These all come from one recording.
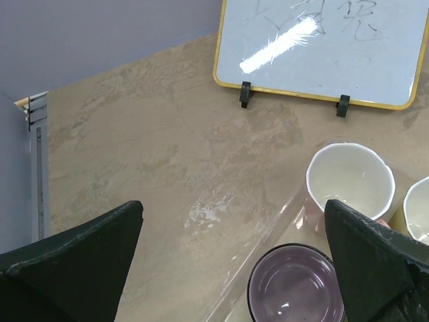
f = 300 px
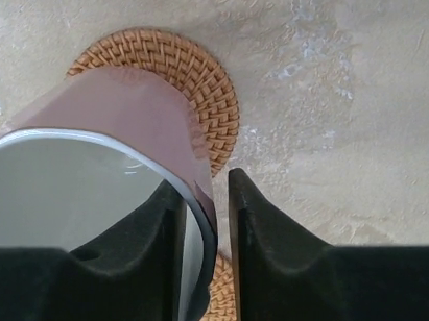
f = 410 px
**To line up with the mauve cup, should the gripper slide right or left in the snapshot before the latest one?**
right

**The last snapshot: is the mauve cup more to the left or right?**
left

